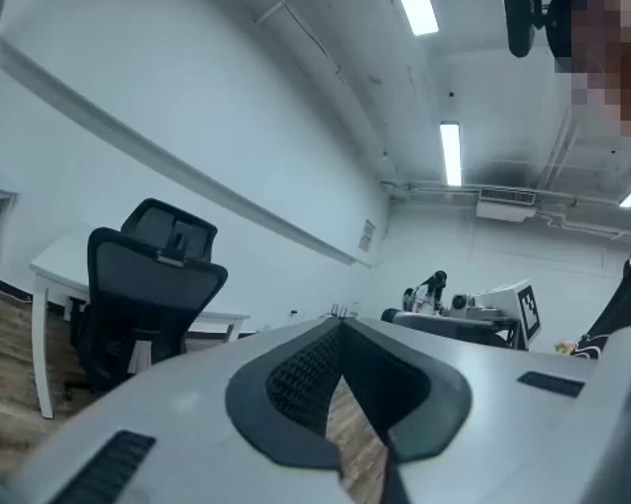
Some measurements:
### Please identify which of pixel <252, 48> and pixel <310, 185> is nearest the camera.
Pixel <252, 48> is closer to the camera.

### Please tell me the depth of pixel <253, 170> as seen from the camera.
Approximately 165 centimetres.

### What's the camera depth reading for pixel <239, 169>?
Its depth is about 155 centimetres.

